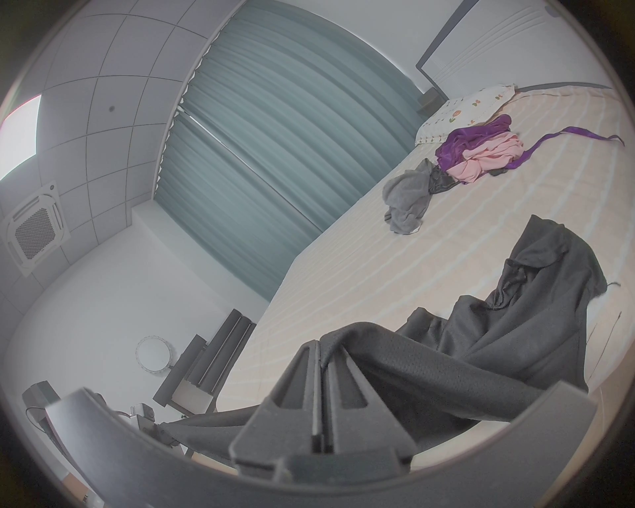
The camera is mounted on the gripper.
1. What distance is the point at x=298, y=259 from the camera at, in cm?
It's roughly 162.3 cm from the lens.
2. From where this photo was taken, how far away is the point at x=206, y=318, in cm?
Somewhere near 225.4 cm.
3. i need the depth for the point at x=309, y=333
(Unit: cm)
About 52.4 cm from the camera.
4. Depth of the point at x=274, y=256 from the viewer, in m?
The point at x=274, y=256 sits about 2.276 m away.
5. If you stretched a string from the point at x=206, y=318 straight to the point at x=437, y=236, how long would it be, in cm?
Straight line: 292.1 cm.
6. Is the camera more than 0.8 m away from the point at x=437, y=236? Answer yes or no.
No
